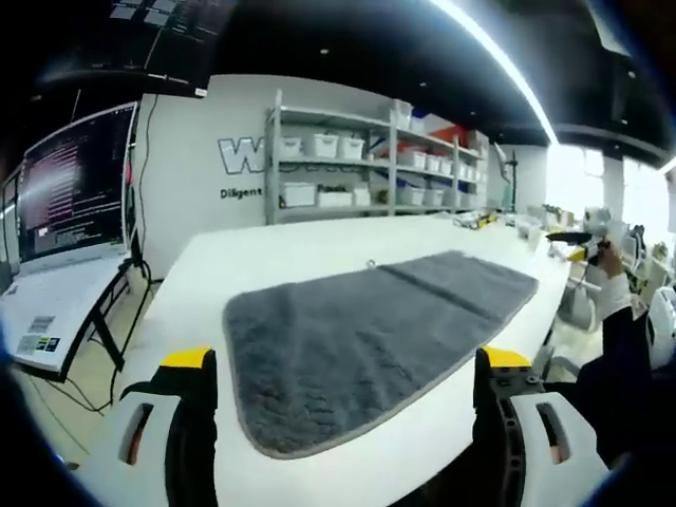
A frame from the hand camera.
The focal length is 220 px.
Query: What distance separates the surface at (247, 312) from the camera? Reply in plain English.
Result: The depth is 34.1 cm.
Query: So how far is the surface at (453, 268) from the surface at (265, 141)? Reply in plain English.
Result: That's roughly 271.5 cm.
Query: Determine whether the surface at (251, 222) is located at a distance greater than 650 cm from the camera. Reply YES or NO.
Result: NO
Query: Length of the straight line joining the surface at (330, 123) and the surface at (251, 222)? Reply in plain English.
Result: It's about 162.9 cm.
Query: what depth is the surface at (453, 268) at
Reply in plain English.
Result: It's 54.5 cm away.
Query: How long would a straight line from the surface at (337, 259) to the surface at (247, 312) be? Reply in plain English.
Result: Best guess: 32.4 cm.
